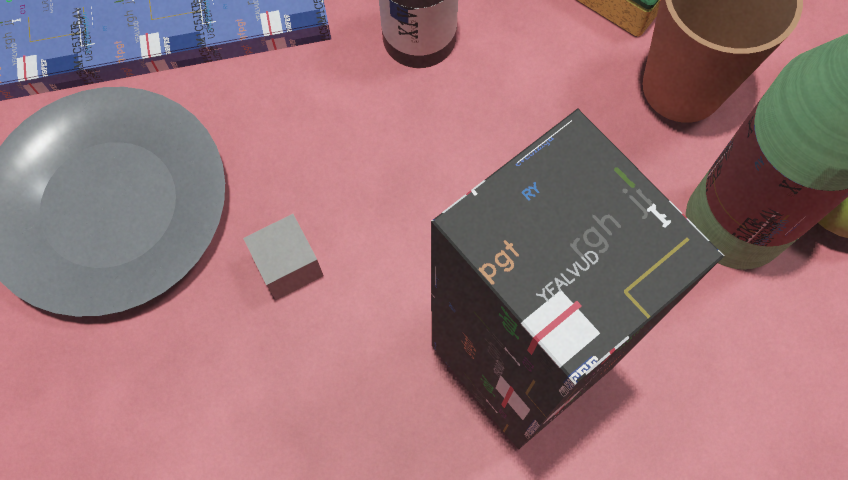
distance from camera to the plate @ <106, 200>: 50.8 cm
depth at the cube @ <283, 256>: 46.7 cm
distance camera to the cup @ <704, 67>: 45.4 cm
